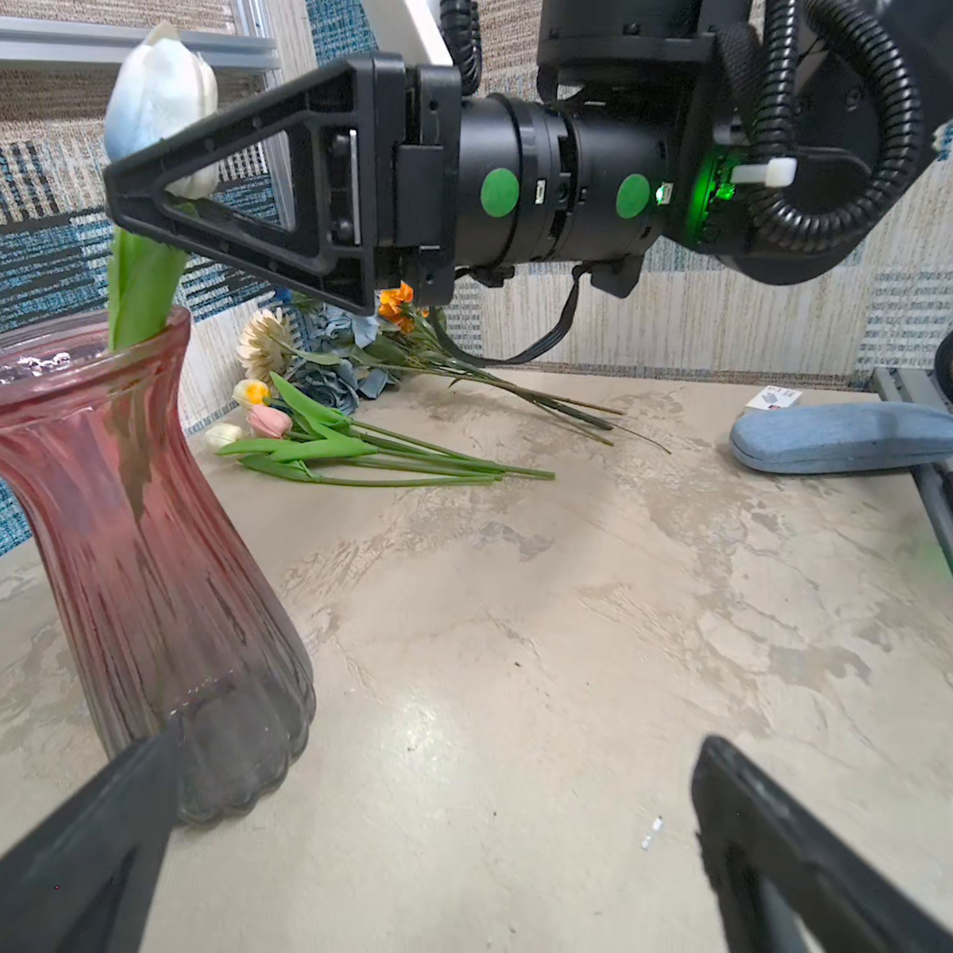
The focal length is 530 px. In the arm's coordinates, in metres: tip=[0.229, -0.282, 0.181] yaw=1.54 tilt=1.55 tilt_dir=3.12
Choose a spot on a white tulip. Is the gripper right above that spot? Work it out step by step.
White tulip: pixel (163, 91)
Going straight down, the gripper lands: below the image
Gap right in the image: about -0.054 m
Gap up in the image: about 0.114 m
Image right, in the arm's axes = (cos(yaw), sin(yaw)) = (cos(1.54), sin(1.54)) = (0.031, 1.000)
Image up, in the arm's axes = (-sin(yaw), cos(yaw)) = (-1.000, 0.031)
Move = gap right * image right + gap up * image up = -0.054 * (0.031, 1.000) + 0.114 * (-1.000, 0.031) = (-0.116, -0.050) m
Goal = tip + move = (0.229, -0.282) + (-0.116, -0.050) = (0.113, -0.332) m
Distance to move = sqrt((-0.116)^2 + (-0.050)^2) = 0.126 m
Lined up (within 0.02 m)? 0.126 >= 0.02, so no
